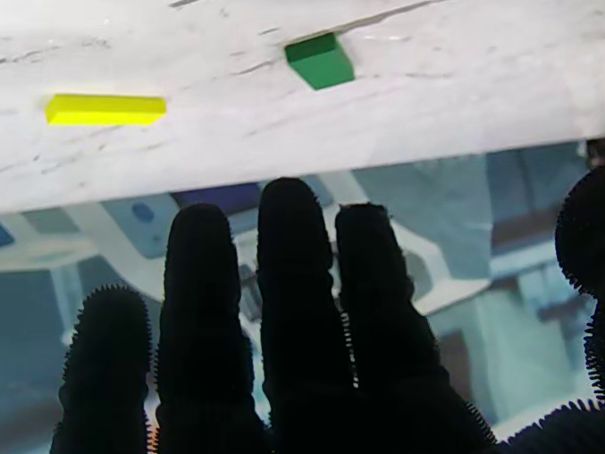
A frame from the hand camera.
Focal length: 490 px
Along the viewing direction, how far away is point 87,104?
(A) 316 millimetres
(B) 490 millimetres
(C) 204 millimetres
C
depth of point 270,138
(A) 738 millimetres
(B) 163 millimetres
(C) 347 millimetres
C
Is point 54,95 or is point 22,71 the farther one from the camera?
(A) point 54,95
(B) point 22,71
A
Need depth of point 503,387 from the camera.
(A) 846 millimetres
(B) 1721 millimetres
A
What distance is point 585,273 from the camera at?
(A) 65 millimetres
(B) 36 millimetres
A
